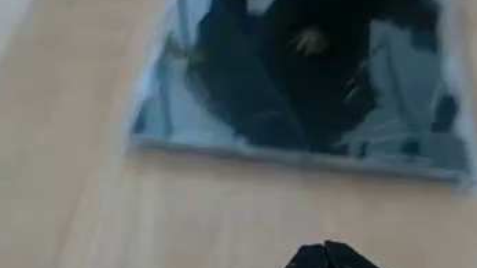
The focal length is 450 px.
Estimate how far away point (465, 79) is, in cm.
19.9
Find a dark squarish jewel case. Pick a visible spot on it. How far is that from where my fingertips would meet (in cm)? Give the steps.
Where the fingertips would meet: pixel (320, 254), depth ≈ 11.0 cm
Dark squarish jewel case: pixel (308, 62), depth ≈ 19.1 cm
Ahead = object depth - fingertip depth = 19.1 - 11.0 = 8.1 cm
Right of the fingertips ≈ 0.3 cm
Down from the fingertips ≈ -6.8 cm
Distance = √(ahead² + right² + down²) = √(8.1² + 0.3² + (-6.8)²) = 10.6 cm
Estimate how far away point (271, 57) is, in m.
0.191
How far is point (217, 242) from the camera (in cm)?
14.2
